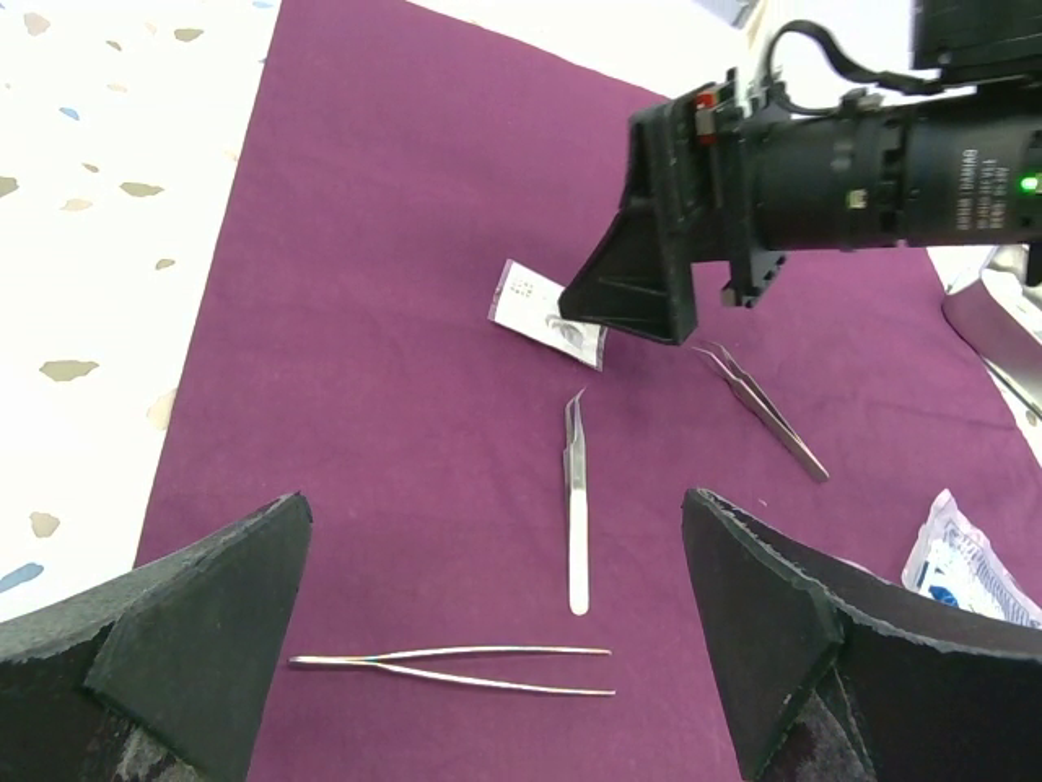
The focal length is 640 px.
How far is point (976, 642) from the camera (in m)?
0.06
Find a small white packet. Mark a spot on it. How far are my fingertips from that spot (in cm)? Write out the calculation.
Where the fingertips would meet: pixel (496, 501), depth ≈ 14.8 cm
Small white packet: pixel (526, 297), depth ≈ 37.0 cm
Ahead = object depth - fingertip depth = 37.0 - 14.8 = 22.2 cm
Right of the fingertips ≈ 0.5 cm
Down from the fingertips ≈ -8.2 cm
Total distance = sqrt(ahead^2 + right^2 + down^2) = sqrt(22.2^2 + 0.5^2 + (-8.2)^2) = 23.7 cm
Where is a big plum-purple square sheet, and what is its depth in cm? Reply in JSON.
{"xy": [425, 150], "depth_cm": 40.4}
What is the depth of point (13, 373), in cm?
24.5
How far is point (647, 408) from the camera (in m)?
0.37
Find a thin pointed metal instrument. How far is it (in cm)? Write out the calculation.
Position in the image: (746, 390)
Edge pixels: (703, 342), (828, 477)
Size in pixels = sqrt((828 - 703)^2 + (477 - 342)^2) = 184 px
Physical size ≈ 11.4 cm
Distance = focal length * physical size / size in pixels = 640 * 11.4 / 184 = 39.7 cm
